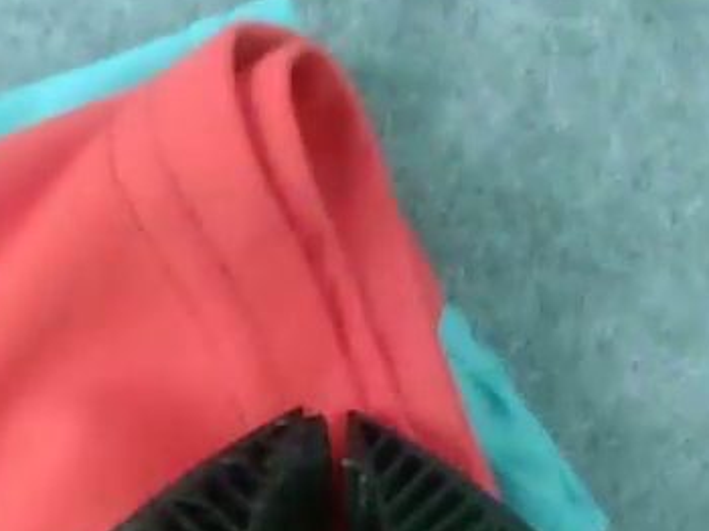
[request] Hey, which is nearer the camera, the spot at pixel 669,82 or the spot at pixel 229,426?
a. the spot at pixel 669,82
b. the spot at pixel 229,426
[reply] b
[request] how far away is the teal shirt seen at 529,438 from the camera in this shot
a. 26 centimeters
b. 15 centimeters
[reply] b
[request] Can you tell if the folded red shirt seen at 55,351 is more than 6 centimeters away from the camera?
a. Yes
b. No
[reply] a
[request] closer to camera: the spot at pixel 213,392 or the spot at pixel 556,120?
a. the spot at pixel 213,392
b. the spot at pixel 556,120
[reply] a
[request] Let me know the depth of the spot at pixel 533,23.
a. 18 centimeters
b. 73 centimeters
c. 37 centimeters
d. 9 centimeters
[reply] a
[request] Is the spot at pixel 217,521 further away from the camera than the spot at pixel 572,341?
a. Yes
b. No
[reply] b
